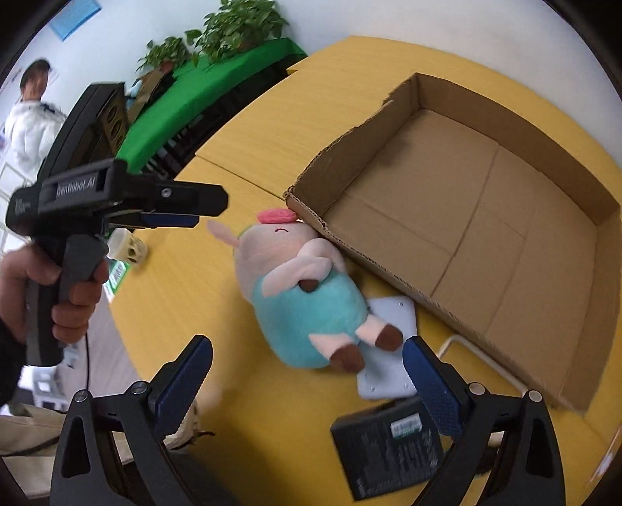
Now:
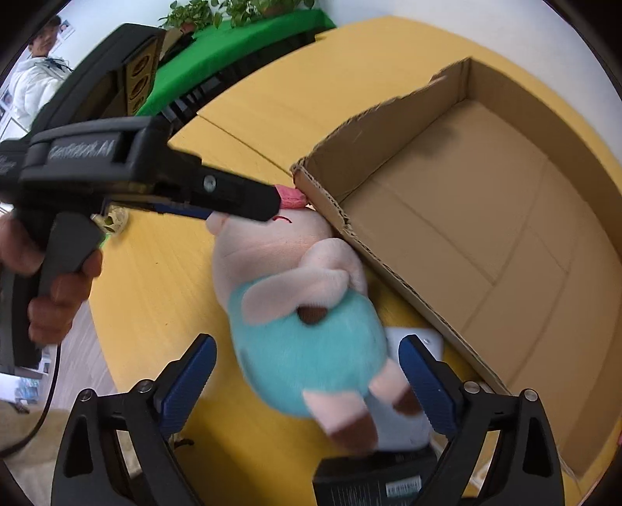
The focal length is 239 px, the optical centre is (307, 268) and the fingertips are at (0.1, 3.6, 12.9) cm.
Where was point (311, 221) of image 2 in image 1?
[302, 229]
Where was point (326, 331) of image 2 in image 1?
[319, 295]
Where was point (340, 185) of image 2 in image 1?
[321, 202]
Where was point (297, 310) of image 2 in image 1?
[298, 283]
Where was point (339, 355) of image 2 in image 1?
[330, 310]
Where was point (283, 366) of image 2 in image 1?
[293, 320]
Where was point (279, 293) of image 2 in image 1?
[285, 273]
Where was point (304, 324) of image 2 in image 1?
[303, 292]
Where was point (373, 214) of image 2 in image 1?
[348, 219]
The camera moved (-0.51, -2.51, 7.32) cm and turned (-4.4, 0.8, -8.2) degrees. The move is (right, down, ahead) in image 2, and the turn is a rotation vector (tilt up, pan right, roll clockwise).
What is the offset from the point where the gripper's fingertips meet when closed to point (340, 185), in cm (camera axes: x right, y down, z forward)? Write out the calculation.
Match in image 1: (321, 202)
Lens distortion: too large to triangulate
Estimated depth ≈ 22.3 cm
Right of the camera ≈ 3.2 cm
Down from the camera ≈ -8.2 cm
From the fingertips = (right, down, depth) - fingertips = (3.2, -8.2, 22.3) - (0.1, 3.6, 12.9) = (3.1, -11.8, 9.4) cm
Would closing now pinch that exact spot? no
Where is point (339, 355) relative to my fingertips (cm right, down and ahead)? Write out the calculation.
Match in image 1: (330, 310)
Lens distortion: small
Without the rotation = (330, 310) rotated by (4.4, -0.8, 8.2) degrees = (322, 294)
Parallax in y = 294 - 355 = -61 px
Pixels from centre = 294 - 268 = 26 px
Depth = (focal length · move down - pixels from centre · move ahead) / parallax = (239 · (-2.51) - 26 · 7.32) / (-61) = (-599.89 - 190.32) / (-61) = -790.21 / (-61) = 13.0 cm
Right of the camera ≈ 1.8 cm
Down from the camera ≈ 5.0 cm
From the fingertips = (right, down, depth) - fingertips = (1.8, 5.0, 13.0) - (0.1, 3.6, 12.9) = (1.7, 1.4, 0.1) cm
Would closing now pinch that exact spot? maybe
